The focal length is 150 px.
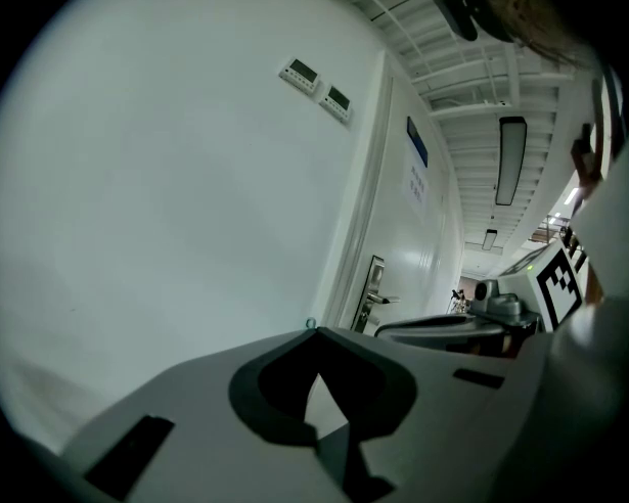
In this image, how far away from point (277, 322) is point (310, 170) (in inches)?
12.67

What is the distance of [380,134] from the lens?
38.5 centimetres

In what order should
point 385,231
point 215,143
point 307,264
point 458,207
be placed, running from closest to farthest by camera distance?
1. point 215,143
2. point 307,264
3. point 385,231
4. point 458,207

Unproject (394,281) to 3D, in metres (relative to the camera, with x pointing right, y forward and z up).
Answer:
(0.328, 0.587, -0.125)

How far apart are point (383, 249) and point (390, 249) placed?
5.3 centimetres

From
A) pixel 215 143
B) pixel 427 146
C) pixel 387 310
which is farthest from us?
pixel 427 146

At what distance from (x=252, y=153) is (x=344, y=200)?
0.223 m

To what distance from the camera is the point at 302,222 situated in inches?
11.85

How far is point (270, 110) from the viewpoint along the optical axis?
21.8 centimetres

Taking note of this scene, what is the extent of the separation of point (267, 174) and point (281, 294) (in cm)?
22.8

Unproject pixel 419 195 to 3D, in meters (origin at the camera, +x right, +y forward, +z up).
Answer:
(0.511, 0.638, 0.272)

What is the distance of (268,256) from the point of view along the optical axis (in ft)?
0.891

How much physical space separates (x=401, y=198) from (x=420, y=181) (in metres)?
0.267

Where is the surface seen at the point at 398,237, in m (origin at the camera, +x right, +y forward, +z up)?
(0.323, 0.549, 0.053)

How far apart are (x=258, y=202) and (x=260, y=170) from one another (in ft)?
0.185

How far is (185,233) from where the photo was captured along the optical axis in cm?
18.7

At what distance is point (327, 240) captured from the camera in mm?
348

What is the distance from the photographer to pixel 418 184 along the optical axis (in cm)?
61.9

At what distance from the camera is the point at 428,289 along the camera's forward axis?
1.006 meters

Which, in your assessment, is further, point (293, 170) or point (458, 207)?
point (458, 207)

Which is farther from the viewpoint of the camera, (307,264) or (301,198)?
(307,264)

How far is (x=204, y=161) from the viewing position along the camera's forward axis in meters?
0.182

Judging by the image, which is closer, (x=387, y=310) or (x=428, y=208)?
(x=387, y=310)
